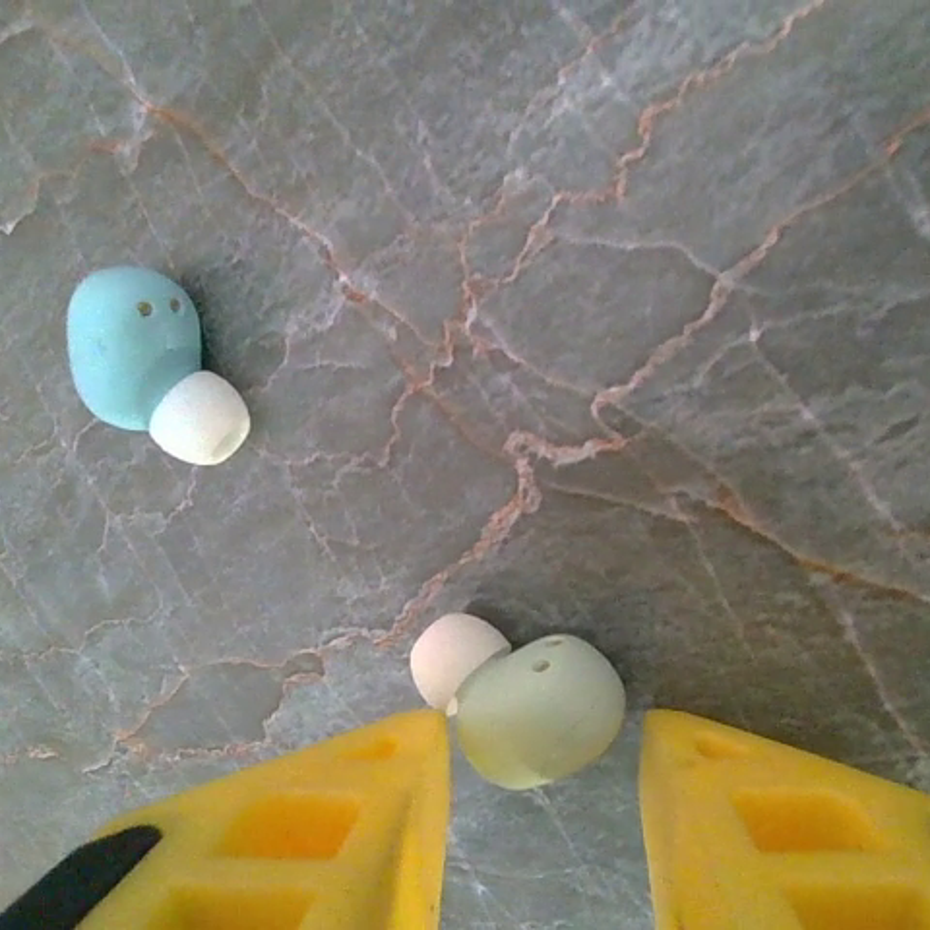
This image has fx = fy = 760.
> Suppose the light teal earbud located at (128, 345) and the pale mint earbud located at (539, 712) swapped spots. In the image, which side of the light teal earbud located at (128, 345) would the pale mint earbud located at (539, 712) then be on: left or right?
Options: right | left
left
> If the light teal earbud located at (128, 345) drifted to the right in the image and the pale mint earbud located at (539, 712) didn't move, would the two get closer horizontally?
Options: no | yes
yes
